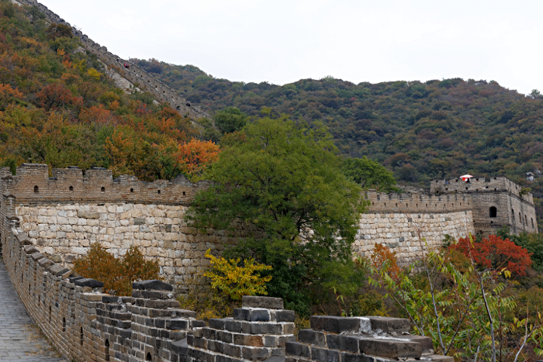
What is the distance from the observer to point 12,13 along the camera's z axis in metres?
54.4

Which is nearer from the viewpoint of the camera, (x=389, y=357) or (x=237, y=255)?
(x=389, y=357)

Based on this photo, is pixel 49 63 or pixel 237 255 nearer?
pixel 237 255

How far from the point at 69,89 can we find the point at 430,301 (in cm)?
3756

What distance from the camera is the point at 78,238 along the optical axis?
18.0 meters

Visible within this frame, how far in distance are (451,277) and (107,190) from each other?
13575 mm

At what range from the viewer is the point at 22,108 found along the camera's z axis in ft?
106

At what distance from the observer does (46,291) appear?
1383cm

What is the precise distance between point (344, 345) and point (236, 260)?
15725 millimetres

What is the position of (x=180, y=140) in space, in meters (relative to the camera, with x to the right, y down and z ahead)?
(-6.60, -2.92, 39.28)

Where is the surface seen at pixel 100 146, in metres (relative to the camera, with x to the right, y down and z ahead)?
(-8.67, -1.77, 27.47)

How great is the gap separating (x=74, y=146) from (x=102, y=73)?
30.6 m

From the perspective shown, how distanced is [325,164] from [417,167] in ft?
147

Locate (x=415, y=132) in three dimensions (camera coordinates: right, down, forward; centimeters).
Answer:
(2005, -681, 7556)

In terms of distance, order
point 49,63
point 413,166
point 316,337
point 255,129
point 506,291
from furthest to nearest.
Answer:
point 413,166 → point 49,63 → point 506,291 → point 255,129 → point 316,337

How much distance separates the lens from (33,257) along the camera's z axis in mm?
14570

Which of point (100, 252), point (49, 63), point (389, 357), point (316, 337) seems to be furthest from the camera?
point (49, 63)

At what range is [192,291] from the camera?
65.4 ft

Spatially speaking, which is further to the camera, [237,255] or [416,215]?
[416,215]

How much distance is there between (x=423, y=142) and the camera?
235 ft

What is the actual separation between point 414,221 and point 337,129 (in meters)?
48.5

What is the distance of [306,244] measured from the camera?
2028 centimetres

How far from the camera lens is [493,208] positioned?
35.4 m
